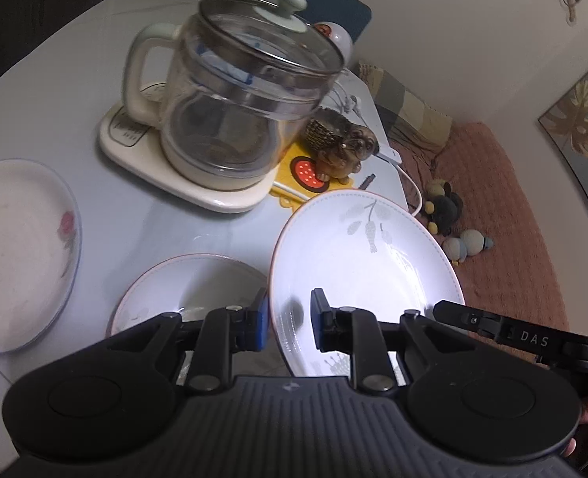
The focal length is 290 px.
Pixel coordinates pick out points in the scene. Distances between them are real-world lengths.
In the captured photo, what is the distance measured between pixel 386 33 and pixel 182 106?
1.533 metres

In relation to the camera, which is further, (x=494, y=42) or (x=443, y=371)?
(x=494, y=42)

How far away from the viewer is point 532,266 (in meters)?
1.063

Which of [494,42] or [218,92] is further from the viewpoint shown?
[494,42]

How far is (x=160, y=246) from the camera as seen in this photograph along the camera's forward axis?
11.40 inches

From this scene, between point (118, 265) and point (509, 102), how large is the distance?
2.246m

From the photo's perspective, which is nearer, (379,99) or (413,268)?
(413,268)

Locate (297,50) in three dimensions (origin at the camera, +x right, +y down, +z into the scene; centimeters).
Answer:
(0.3, -15.2, 20.5)

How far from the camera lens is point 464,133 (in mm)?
1566

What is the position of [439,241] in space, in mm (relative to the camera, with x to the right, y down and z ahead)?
(698, 16, 1302)

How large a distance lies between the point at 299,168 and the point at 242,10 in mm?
274

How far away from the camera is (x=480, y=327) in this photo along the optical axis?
17.9cm

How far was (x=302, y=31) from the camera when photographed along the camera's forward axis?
214 millimetres

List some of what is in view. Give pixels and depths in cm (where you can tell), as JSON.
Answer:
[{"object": "flower plate", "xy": [21, 251]}, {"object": "matching plate", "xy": [190, 287], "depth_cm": 26.1}, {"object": "leaf-print plate", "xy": [365, 263], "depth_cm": 21.8}, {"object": "glass kettle", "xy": [233, 109]}, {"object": "desk", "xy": [155, 224], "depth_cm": 29.7}]

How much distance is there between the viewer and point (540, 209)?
119.7 cm

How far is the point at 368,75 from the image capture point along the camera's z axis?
4.492 ft

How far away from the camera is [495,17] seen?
1014 mm

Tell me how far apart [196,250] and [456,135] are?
185.6cm
